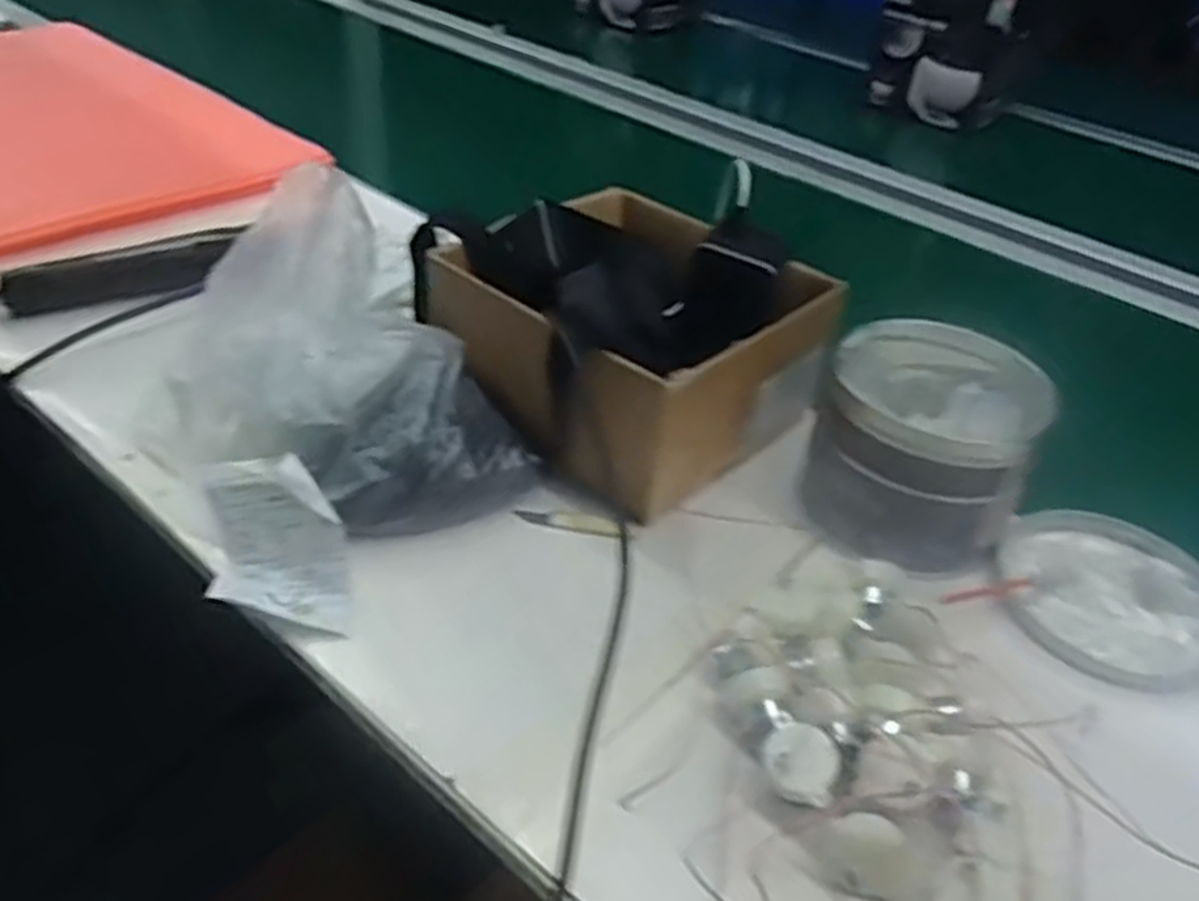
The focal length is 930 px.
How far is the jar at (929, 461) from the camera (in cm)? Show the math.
Opposite edges: (963, 328), (891, 562)
True size ≈ 15.3 cm
Apparent size = √((963 − 891)² + (562 − 328)²) = 245 px
Depth = focal length × true size ÷ apparent size = 930 × 15.3 ÷ 245 = 58.1 cm
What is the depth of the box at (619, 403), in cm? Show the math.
Opposite edges: (426, 251), (804, 411)
True size ≈ 27.7 cm
Apparent size = √((804 − 426)² + (411 − 251)²) = 410 px
Depth = focal length × true size ÷ apparent size = 930 × 27.7 ÷ 410 = 62.8 cm
